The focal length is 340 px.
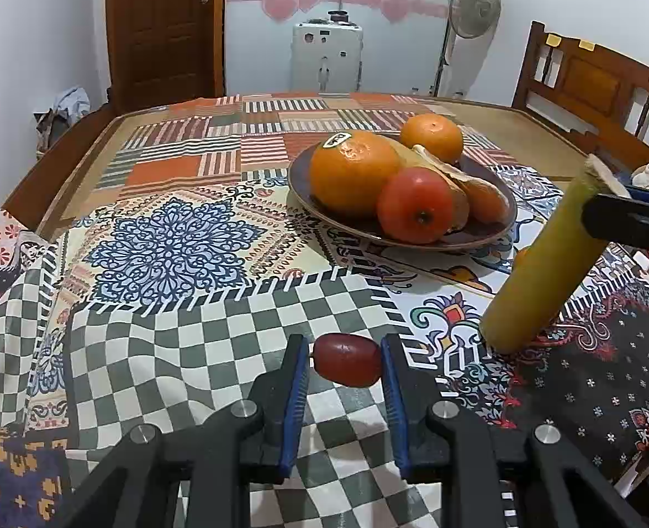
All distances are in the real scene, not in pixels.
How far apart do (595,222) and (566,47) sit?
5.500ft

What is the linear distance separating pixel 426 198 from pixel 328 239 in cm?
8.4

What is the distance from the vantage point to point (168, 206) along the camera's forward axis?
0.911 feet

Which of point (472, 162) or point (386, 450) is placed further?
point (472, 162)

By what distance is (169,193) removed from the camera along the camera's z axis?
0.295 meters

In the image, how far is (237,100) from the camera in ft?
3.639

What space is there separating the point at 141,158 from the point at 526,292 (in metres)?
0.891

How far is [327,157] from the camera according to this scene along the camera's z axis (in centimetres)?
22.0

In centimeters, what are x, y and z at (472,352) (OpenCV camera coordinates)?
(8.2, 5.0, 17.3)

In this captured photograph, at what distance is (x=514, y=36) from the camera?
133.8 cm

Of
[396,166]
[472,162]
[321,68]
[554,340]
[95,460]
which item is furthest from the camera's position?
[321,68]

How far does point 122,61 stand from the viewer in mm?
1935

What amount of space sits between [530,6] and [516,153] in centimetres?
111.0

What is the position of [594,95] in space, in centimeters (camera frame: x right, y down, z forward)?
(114.7, -72.7, 97.3)

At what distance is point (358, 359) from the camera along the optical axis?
112 millimetres

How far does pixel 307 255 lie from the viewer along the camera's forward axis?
0.766 feet

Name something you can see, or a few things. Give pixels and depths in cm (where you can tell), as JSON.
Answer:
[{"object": "wooden chair", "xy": [622, 101]}, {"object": "table", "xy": [489, 123], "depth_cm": 114.6}, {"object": "brown plate", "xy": [497, 230], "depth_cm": 22.3}, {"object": "patchwork cloth", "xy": [169, 245], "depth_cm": 23.8}, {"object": "small red date", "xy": [348, 360], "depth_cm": 11.2}, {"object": "tomato", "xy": [415, 205], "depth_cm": 18.8}]

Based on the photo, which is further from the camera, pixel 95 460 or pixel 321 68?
pixel 321 68
